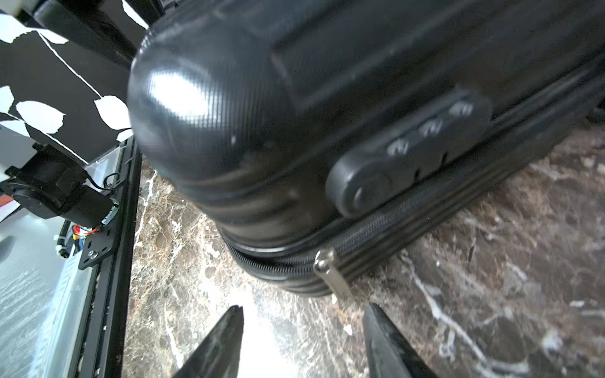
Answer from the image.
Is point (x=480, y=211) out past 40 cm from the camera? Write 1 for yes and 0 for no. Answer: 0
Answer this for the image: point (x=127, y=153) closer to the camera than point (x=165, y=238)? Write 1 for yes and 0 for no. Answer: 0
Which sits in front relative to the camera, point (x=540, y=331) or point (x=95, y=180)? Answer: point (x=540, y=331)
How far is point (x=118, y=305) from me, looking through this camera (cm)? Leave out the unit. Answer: 30.3
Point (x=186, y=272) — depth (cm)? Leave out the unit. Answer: 29.3
